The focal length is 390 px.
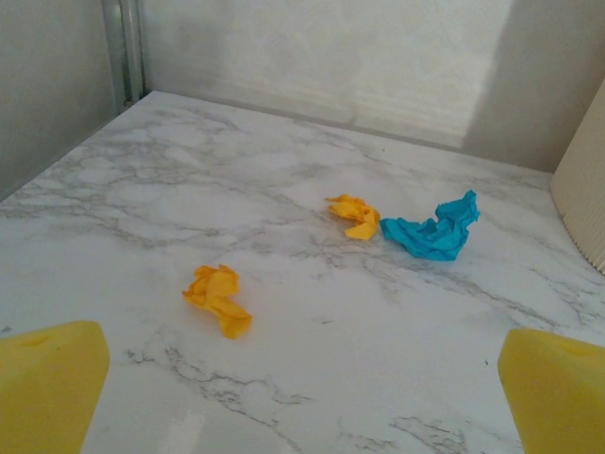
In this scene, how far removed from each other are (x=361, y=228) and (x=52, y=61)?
1.066ft

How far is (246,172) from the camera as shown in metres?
0.353

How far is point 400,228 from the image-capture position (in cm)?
29.8

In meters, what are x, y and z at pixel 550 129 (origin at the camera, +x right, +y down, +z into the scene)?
(0.282, -0.110, 0.442)

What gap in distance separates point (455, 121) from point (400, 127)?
0.063 m

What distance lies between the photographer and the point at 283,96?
18.67 inches

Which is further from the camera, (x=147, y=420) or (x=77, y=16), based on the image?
(x=77, y=16)

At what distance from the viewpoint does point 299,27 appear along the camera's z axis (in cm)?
42.3

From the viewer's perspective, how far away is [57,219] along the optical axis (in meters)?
0.272

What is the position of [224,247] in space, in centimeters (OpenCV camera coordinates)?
(-5.5, 1.4, 27.6)

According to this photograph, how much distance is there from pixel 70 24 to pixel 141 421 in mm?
376

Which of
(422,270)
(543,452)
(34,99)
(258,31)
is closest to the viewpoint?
(543,452)

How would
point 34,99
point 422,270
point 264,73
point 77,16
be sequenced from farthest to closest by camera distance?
point 264,73, point 77,16, point 34,99, point 422,270

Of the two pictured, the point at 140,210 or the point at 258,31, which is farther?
the point at 258,31

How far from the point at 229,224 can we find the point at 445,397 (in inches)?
7.16

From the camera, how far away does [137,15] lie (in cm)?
43.7

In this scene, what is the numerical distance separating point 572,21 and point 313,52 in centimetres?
25.7

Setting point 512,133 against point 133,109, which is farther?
point 512,133

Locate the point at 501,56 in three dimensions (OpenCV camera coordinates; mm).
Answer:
(207, -177, 404)

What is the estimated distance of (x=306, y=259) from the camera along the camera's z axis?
0.278m

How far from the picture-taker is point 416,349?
232 mm

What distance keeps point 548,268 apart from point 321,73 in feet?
1.002

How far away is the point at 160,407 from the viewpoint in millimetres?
185
